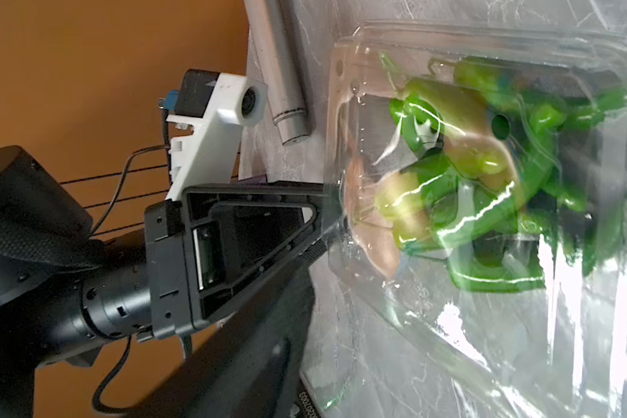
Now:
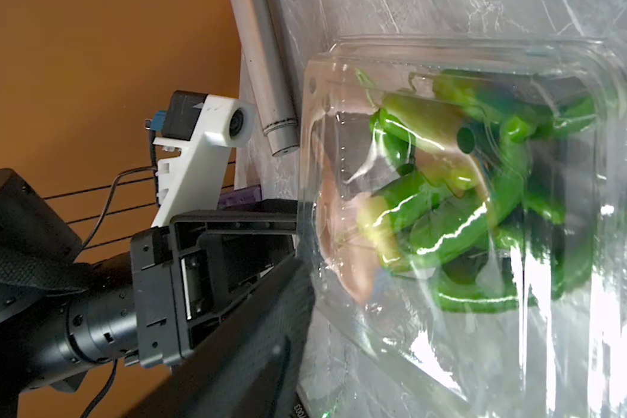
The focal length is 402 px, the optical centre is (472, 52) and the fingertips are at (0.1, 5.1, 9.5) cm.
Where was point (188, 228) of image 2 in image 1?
[201, 199]
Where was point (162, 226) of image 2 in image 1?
[175, 199]
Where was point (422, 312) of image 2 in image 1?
[446, 289]
